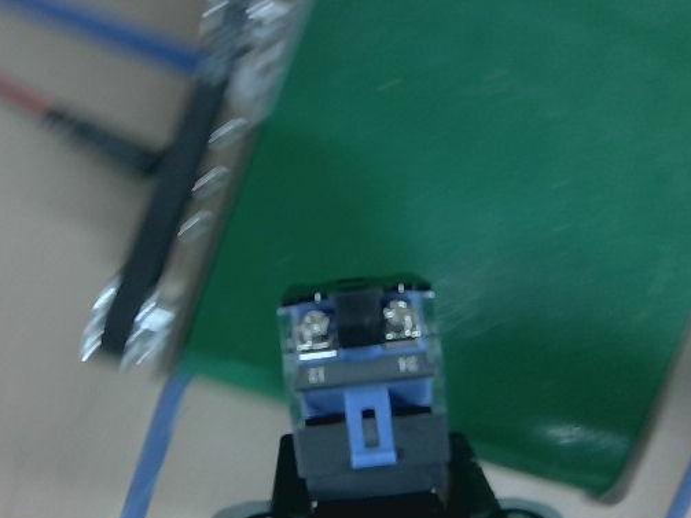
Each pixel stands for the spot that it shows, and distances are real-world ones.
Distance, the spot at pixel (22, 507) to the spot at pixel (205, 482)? Approximately 0.078m.
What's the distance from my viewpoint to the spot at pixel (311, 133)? Roughly 0.186m from the viewpoint.
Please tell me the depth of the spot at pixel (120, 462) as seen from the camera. Close to 0.271m.
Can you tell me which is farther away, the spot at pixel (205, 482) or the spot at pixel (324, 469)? The spot at pixel (205, 482).
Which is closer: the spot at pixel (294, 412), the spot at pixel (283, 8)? Should be the spot at pixel (294, 412).
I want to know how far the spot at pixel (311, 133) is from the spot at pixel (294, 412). Best guess: 0.088m.
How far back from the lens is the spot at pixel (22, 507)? Looks like 0.269m.
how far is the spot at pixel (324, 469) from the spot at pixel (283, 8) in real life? Approximately 0.149m.
